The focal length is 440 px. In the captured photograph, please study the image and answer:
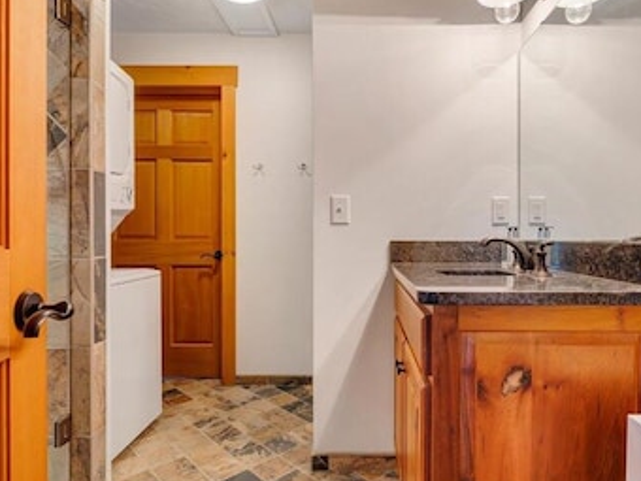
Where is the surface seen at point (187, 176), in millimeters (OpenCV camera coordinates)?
(-896, -446, 3170)

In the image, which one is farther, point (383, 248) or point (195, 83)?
point (195, 83)

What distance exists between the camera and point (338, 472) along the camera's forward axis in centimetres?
186

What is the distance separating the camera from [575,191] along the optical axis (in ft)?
4.54

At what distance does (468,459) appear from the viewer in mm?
953

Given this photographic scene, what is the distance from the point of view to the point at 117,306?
6.55 feet

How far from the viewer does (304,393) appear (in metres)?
2.79

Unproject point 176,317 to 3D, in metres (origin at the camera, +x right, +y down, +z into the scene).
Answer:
(-0.97, 0.54, 3.16)

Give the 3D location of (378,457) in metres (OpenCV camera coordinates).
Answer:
(0.26, 0.94, 1.87)

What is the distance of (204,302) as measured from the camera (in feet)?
10.3

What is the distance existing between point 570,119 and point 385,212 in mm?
780

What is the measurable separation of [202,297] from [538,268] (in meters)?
2.34

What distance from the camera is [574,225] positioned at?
140 cm

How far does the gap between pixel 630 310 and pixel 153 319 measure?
6.97 ft

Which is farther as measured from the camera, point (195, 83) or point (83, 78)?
point (195, 83)

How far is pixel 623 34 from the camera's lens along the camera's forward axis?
1129mm

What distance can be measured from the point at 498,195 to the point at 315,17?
1.08 meters

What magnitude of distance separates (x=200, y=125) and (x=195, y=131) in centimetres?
6

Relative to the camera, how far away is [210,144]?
3141 mm

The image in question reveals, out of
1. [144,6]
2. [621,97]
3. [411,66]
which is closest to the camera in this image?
[621,97]

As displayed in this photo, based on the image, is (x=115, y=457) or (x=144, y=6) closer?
(x=115, y=457)

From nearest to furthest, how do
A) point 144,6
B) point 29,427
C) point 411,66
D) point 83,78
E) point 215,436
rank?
1. point 29,427
2. point 83,78
3. point 411,66
4. point 215,436
5. point 144,6

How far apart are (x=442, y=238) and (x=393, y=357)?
1.81 feet
